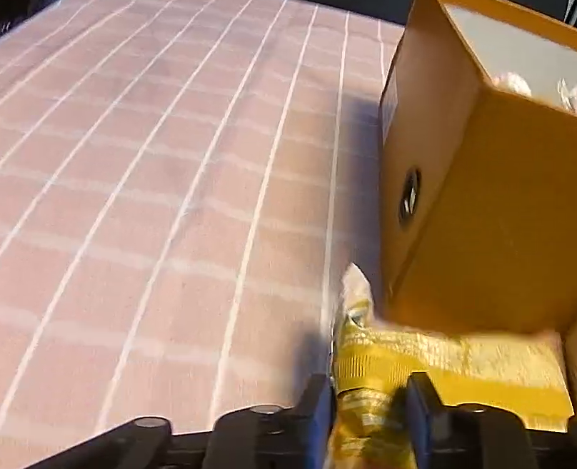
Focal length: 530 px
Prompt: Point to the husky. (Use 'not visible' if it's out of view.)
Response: not visible

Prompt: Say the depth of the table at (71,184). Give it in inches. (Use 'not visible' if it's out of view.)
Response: 10.4 in

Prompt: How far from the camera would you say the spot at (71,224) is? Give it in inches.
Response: 9.5 in

